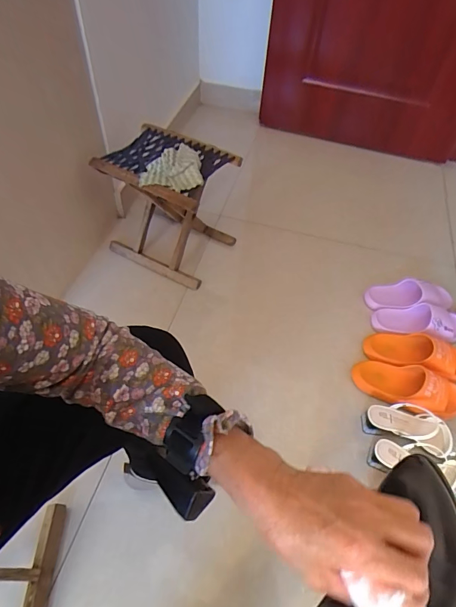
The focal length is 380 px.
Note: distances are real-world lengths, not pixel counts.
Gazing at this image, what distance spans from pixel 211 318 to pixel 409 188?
965 mm

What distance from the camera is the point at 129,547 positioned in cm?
74.9

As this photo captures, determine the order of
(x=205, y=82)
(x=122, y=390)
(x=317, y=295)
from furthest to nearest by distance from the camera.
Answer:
(x=205, y=82) → (x=317, y=295) → (x=122, y=390)

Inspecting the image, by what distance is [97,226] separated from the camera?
1.30 meters

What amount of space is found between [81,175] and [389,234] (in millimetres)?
1016

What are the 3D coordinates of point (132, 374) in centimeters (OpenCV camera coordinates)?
(-8.5, 6.3, 34.1)

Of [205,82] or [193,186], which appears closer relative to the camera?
[193,186]

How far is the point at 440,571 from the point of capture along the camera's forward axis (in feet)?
0.98

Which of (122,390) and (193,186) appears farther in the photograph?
(193,186)

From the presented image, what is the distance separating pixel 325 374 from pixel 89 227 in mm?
876

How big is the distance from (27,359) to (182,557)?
2.086 ft

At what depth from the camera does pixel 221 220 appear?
1371mm

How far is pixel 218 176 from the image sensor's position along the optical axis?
1.24m

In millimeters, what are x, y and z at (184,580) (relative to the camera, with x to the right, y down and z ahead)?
(-83, 522, 725)

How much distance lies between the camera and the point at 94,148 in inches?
41.50

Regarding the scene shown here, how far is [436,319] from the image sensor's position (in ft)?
3.36

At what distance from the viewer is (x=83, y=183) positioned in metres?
1.14

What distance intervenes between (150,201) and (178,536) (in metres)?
0.84

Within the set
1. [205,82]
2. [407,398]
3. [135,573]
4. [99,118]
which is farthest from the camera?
[205,82]

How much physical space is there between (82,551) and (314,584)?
63.4 cm

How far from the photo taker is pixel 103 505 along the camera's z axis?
2.540 ft

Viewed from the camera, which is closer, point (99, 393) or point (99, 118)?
point (99, 393)

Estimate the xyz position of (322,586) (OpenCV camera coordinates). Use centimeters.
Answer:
(6.6, 19.9, 27.1)
